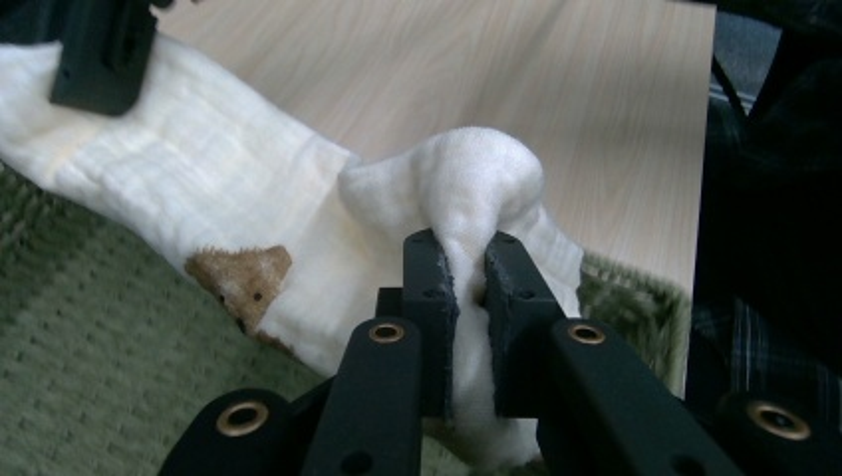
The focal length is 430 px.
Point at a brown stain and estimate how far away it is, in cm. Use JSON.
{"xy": [241, 276], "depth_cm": 12.1}
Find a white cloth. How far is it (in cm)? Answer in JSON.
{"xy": [203, 169], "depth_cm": 15.0}
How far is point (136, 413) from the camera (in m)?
0.251
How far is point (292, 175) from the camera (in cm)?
14.8
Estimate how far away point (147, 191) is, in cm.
14.1
